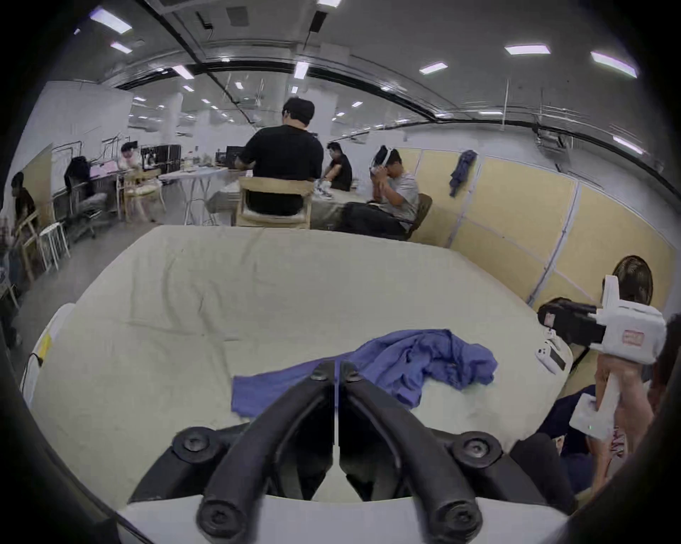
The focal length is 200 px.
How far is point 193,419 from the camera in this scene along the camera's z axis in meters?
0.208

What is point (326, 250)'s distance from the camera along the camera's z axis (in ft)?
2.812

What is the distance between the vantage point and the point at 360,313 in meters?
0.543

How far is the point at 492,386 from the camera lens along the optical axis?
1.216ft

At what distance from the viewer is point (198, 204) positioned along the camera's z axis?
4.709 ft

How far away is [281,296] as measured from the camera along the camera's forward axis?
1.757ft

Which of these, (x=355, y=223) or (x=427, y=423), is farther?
(x=355, y=223)

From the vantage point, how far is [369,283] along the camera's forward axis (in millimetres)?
697

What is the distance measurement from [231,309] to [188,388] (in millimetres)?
226

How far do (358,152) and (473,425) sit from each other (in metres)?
8.570

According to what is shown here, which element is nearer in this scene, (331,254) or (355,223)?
(331,254)

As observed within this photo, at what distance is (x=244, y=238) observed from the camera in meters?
0.800

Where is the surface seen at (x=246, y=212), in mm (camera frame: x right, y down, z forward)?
(-668, -432, 1292)

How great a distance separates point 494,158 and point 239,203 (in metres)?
2.175

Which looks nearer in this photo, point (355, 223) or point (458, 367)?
point (458, 367)

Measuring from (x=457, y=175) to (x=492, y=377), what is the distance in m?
1.946

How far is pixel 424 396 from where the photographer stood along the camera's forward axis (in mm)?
344

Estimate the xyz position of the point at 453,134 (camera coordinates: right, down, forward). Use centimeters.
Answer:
(442.7, -546.5, 588.8)

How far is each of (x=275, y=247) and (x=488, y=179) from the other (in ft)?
6.096

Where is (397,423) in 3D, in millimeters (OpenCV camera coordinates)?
(21, 56, 59)

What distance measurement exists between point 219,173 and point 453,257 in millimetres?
1904

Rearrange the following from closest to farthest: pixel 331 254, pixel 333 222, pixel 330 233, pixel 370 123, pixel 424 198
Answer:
pixel 331 254
pixel 330 233
pixel 424 198
pixel 333 222
pixel 370 123

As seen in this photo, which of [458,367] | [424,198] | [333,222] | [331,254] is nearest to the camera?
[458,367]
